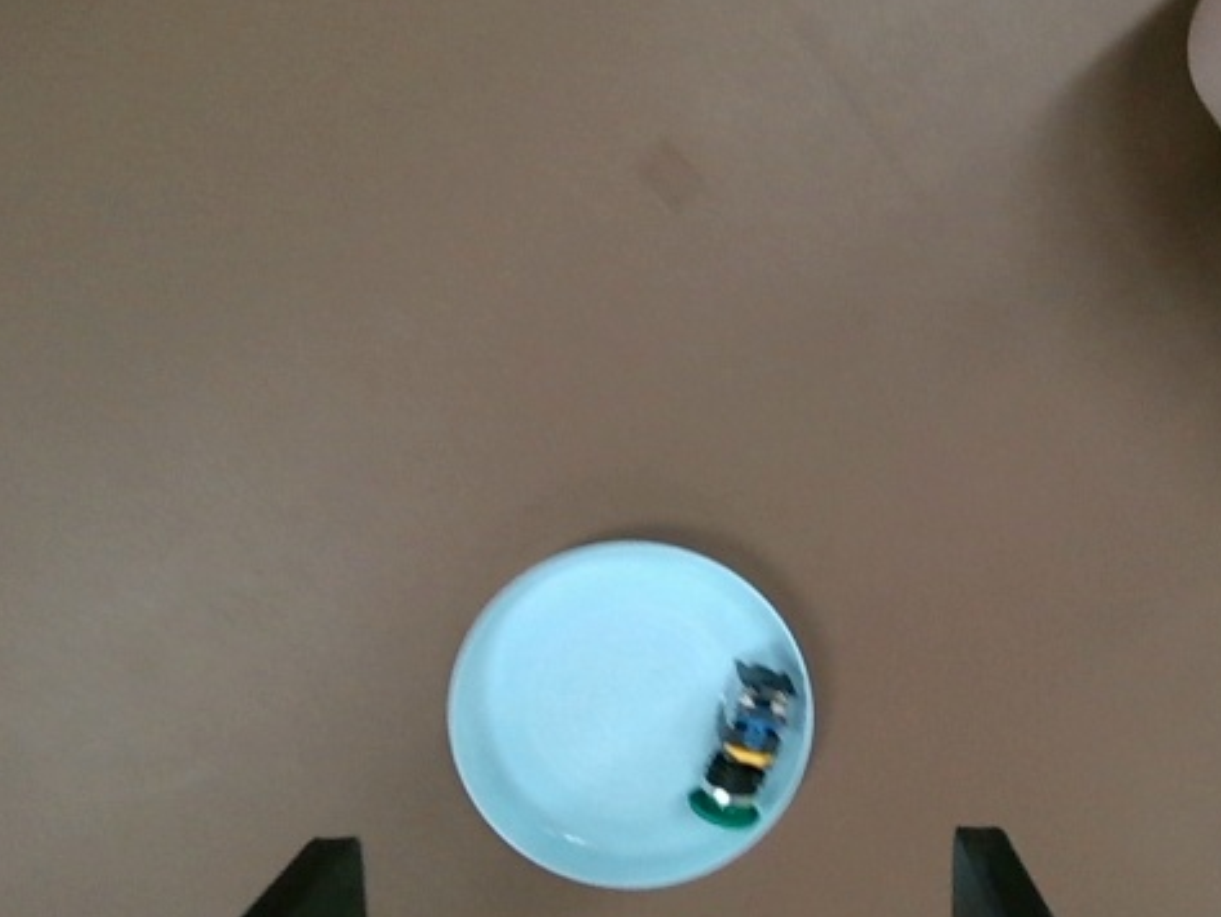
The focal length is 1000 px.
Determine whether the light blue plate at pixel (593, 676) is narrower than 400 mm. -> Yes
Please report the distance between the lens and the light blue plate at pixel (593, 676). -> 52.2 cm
